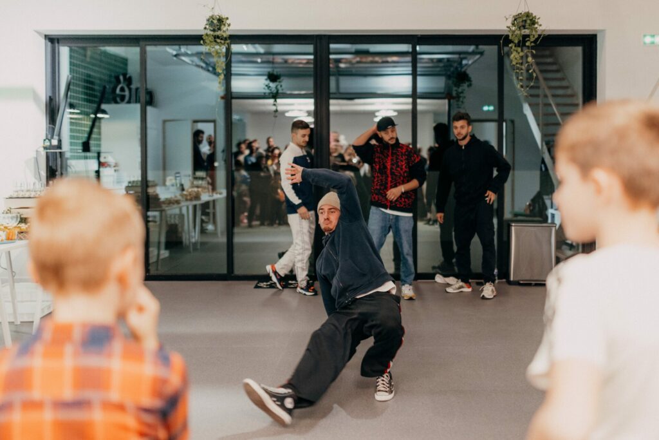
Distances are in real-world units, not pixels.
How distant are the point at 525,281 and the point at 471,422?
387 centimetres

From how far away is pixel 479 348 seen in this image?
13.7 feet

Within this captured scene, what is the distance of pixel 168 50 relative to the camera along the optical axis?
6809 millimetres

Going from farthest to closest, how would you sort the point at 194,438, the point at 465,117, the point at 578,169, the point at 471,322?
the point at 465,117 → the point at 471,322 → the point at 194,438 → the point at 578,169

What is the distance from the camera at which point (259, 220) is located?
6.92 m

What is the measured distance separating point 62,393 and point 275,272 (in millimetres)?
5386

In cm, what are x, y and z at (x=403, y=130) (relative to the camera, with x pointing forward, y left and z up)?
(677, -80, 97)

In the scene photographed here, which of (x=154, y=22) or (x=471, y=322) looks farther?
(x=154, y=22)

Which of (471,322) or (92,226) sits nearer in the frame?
(92,226)

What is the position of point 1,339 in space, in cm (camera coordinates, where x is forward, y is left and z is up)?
(443, 233, -85)

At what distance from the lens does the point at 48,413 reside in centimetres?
98

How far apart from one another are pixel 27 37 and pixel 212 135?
2.12 metres

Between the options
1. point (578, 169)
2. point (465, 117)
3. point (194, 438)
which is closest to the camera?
point (578, 169)

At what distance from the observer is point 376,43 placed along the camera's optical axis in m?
6.72

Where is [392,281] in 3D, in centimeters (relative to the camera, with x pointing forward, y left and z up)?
(347, -35, -34)

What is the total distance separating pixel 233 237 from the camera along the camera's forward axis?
6941 millimetres

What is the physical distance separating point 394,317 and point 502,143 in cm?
416

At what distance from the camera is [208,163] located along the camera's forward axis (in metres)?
6.92

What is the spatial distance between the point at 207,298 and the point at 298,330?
156 cm

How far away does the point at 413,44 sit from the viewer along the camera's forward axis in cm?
671

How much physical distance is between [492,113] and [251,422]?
4.89m

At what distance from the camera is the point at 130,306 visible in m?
1.09

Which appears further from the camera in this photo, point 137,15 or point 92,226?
point 137,15
